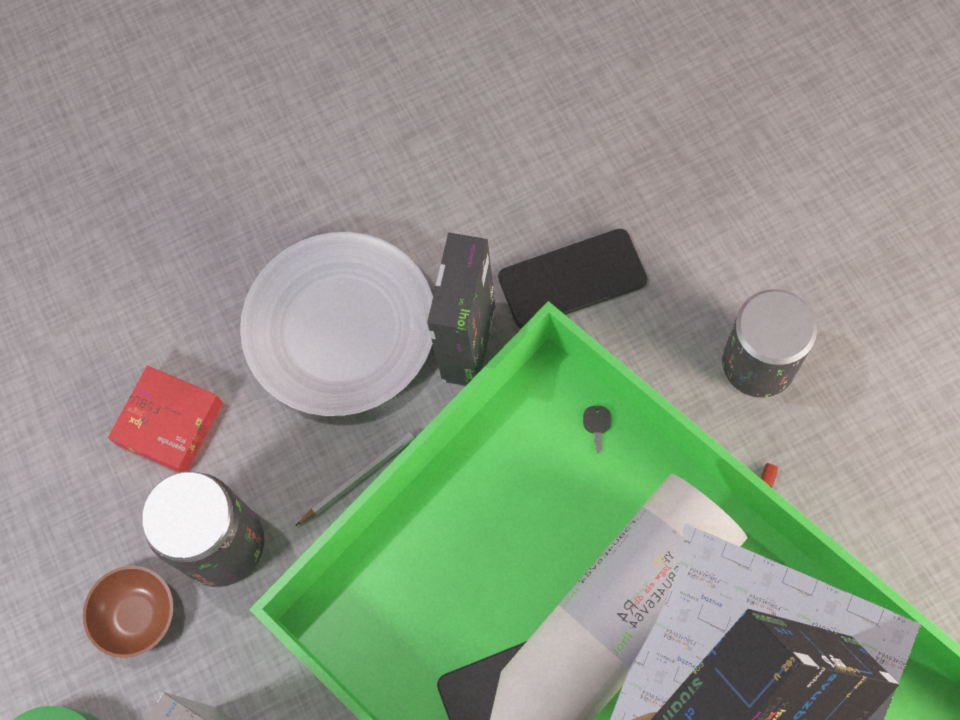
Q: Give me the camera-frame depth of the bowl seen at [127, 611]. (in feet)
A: 4.0 feet
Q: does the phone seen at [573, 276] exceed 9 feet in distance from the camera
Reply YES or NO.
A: NO
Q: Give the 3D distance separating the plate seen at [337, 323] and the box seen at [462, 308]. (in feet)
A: 0.7 feet
